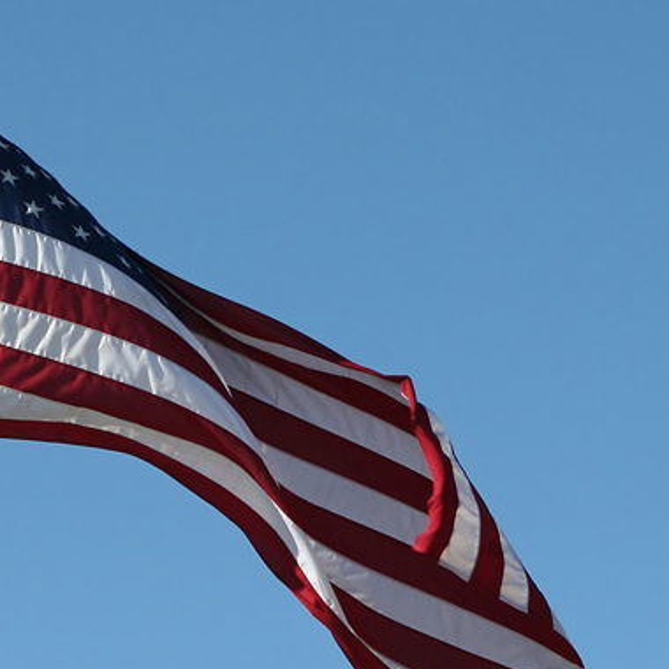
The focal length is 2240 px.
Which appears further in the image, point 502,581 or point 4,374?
point 502,581

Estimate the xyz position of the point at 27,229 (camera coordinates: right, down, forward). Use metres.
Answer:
(-2.26, -0.77, 16.42)

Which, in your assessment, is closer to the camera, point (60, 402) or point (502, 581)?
point (60, 402)

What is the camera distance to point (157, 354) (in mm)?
16396

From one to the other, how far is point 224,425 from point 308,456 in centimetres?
199

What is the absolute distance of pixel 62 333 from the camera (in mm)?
16055

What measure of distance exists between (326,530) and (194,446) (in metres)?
2.02

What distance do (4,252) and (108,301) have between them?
844 mm

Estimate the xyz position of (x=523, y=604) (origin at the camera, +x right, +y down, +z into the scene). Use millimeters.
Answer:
(1595, 2277, 18861)

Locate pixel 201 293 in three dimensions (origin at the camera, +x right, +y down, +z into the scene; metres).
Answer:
(-1.07, -0.33, 17.97)

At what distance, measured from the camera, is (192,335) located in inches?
697

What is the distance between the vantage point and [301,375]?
61.0 ft

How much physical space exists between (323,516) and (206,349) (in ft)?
5.44

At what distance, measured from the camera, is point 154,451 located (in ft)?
53.6

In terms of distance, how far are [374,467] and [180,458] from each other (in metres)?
2.76

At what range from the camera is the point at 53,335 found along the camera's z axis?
16.0m

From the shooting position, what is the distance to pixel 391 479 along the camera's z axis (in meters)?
18.9

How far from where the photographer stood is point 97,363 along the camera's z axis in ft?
52.8

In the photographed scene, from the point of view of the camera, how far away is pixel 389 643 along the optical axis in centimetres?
1781

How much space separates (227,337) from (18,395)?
9.59 ft
